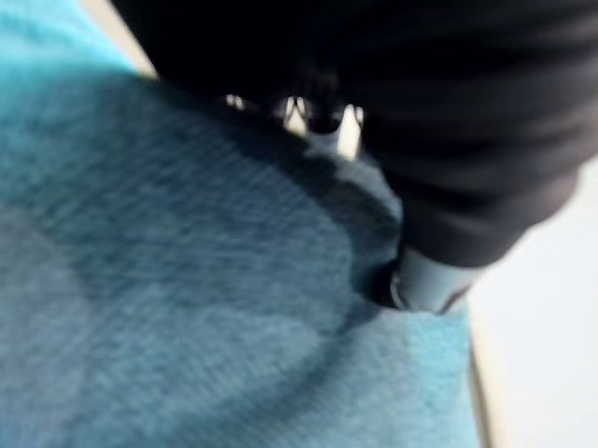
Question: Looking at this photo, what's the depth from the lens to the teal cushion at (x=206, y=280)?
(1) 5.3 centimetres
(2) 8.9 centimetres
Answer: (2) 8.9 centimetres

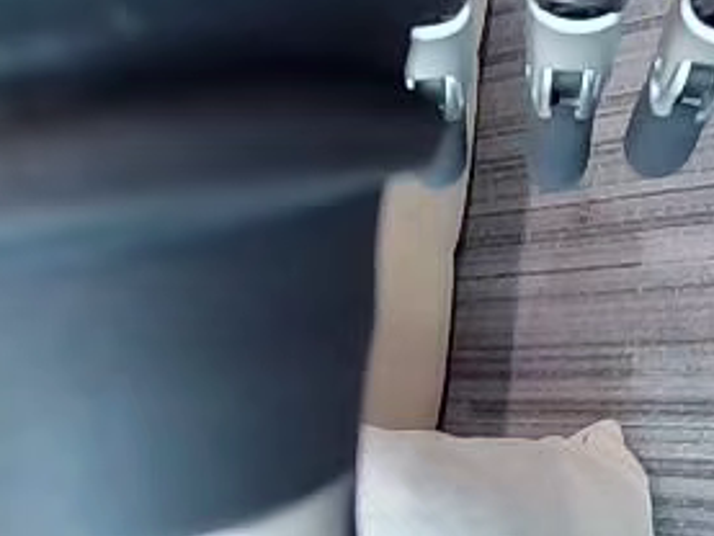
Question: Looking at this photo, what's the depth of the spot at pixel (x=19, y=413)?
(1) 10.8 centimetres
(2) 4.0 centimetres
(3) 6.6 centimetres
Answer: (3) 6.6 centimetres

